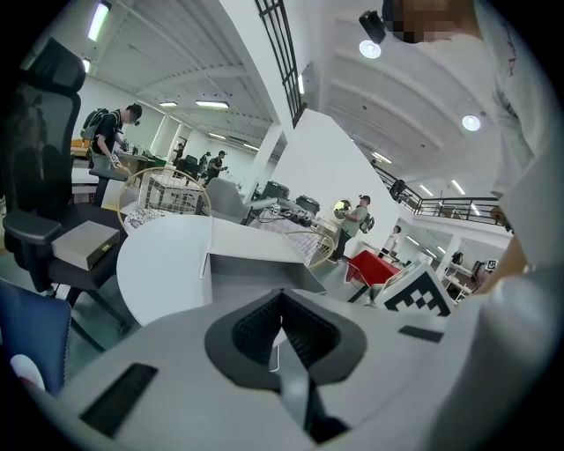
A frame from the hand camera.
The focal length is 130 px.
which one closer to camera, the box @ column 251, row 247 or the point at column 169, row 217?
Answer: the box @ column 251, row 247
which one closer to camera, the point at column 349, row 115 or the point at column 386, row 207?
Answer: the point at column 386, row 207
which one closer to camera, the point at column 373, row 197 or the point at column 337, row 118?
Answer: the point at column 373, row 197
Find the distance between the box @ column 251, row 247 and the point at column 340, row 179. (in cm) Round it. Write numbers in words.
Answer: three hundred eighty-four centimetres
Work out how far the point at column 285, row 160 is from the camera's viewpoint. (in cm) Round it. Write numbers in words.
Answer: three hundred sixty-six centimetres
